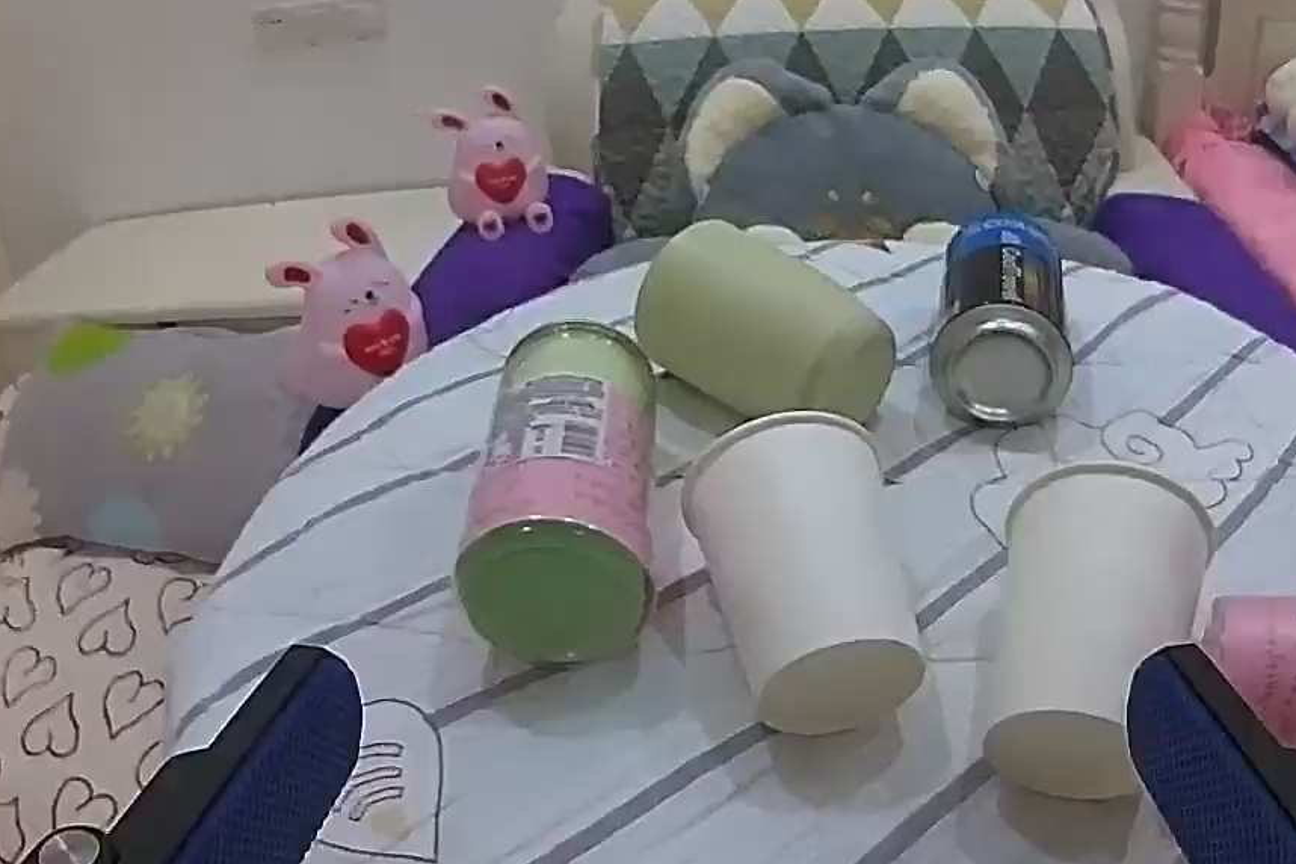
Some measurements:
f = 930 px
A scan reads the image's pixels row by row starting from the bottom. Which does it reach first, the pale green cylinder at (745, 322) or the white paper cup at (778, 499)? The white paper cup.
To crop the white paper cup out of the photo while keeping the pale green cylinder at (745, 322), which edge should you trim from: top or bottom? Bottom.
